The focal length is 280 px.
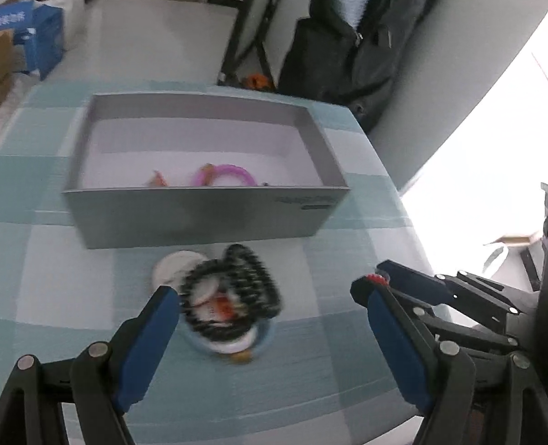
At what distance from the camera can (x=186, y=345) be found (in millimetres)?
156

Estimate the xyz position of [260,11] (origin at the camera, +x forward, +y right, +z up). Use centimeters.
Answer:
(100.2, -6.0, 94.6)

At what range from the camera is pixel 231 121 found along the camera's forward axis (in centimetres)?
22.7

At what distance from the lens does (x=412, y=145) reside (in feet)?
1.38

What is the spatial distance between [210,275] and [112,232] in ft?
0.22

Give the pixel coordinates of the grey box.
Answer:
(200, 219)

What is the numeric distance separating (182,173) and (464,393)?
9.09 inches

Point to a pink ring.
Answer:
(227,176)

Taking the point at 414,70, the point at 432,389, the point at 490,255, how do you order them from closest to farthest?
the point at 432,389 → the point at 414,70 → the point at 490,255

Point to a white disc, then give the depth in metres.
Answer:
(174, 267), 0.170 metres

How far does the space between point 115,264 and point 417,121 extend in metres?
0.46

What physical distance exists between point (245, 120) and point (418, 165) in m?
0.32

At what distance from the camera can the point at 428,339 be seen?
75mm

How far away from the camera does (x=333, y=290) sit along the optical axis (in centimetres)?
21.2

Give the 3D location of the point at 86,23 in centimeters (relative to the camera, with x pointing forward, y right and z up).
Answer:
(108.5, -113.0, 119.6)

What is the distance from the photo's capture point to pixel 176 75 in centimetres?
100.5

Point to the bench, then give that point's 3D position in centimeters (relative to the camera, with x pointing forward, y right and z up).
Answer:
(58, 265), at (14.9, -14.6, -2.9)

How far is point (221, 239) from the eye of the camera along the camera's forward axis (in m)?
0.20

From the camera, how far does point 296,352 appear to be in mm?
175

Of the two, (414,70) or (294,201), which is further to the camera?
(414,70)

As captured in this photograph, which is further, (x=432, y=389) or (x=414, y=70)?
(x=414, y=70)
